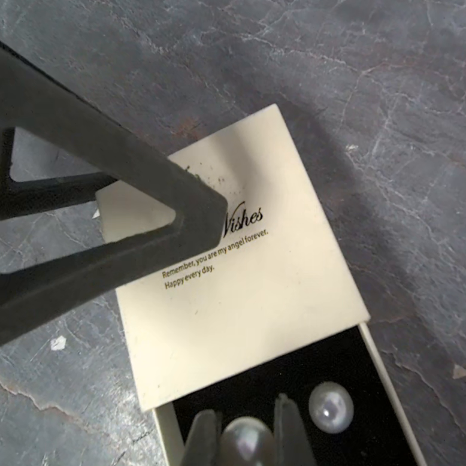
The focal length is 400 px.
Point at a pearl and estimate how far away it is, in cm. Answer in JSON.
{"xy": [332, 403], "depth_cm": 12.2}
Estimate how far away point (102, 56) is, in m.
0.231
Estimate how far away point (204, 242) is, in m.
0.125
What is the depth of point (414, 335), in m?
0.149
